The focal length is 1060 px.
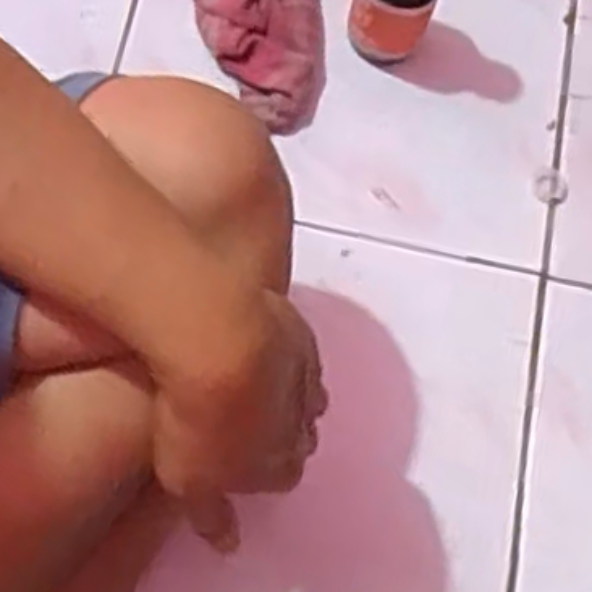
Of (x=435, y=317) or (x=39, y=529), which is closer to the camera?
(x=39, y=529)

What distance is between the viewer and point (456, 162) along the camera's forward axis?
2.363ft

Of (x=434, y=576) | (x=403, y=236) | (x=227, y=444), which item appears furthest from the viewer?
(x=403, y=236)

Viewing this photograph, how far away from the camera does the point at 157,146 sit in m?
0.47

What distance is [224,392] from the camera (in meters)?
0.42

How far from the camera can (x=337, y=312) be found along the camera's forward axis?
0.66m

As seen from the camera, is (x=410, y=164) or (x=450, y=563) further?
(x=410, y=164)

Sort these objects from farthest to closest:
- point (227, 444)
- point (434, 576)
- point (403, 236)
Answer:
point (403, 236), point (434, 576), point (227, 444)

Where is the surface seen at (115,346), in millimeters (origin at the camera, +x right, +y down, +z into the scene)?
(-79, 22, 462)

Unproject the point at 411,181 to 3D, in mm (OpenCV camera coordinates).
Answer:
(76, -76, 710)

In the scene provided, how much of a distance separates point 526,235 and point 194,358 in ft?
1.17

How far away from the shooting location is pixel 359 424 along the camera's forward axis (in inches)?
25.22

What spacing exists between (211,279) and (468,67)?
399mm

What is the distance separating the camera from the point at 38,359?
45.9 centimetres

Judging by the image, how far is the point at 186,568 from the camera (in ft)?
2.03

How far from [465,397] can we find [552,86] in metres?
0.24

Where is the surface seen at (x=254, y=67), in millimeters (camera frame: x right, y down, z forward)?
(-28, -155, 706)

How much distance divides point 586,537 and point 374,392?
14.7cm

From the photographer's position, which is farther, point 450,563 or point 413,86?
point 413,86

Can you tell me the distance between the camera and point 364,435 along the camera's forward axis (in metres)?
0.64

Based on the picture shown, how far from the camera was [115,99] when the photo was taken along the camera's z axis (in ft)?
1.61

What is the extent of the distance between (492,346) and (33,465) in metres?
0.31
